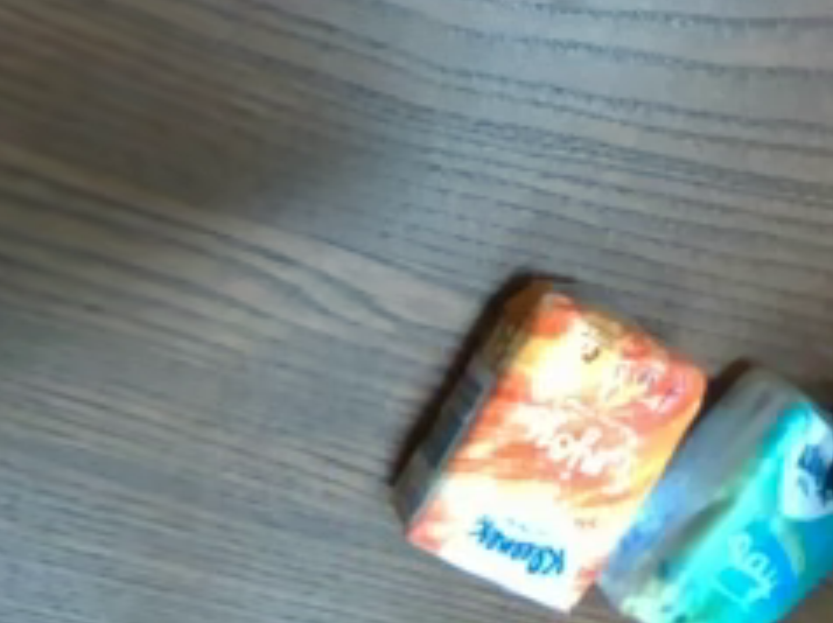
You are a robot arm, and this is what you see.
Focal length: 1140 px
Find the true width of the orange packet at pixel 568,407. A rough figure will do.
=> 2 in
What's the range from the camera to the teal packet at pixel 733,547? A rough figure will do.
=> 12 in
